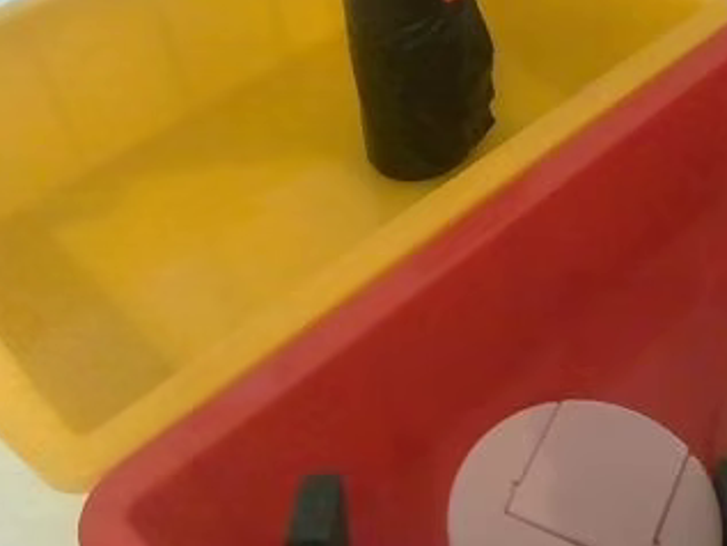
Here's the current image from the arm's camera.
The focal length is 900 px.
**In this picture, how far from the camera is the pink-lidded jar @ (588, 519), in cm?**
around 16.3 cm

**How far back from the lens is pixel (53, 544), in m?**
around 0.293 m

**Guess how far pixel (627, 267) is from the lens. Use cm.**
around 31.6 cm

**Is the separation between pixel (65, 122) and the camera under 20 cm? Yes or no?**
no

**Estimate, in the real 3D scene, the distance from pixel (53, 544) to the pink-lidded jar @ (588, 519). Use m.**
around 0.193 m

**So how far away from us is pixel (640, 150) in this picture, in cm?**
around 28.5 cm

